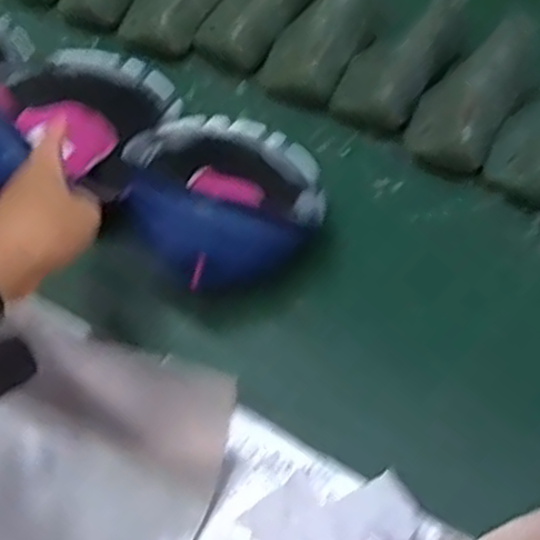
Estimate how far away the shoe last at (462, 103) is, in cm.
71.5
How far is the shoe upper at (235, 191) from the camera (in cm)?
63.8
